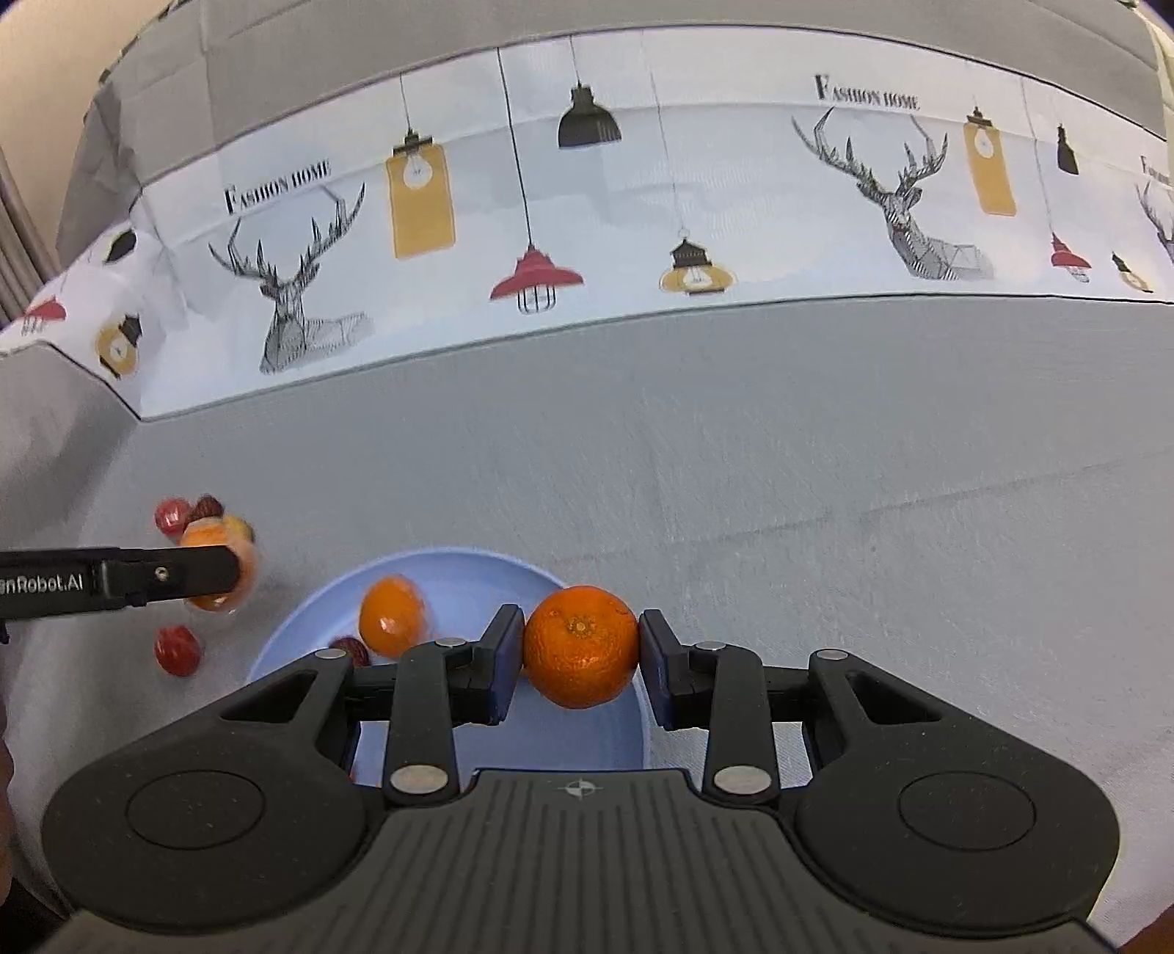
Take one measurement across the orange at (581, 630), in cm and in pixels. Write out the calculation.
Real span ~ 3.3 cm
Edges: (581, 585), (581, 707)
Span in pixels = 707 - 585 = 122 px
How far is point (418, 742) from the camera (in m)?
0.066
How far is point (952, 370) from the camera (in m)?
0.336
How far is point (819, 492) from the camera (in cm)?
28.8
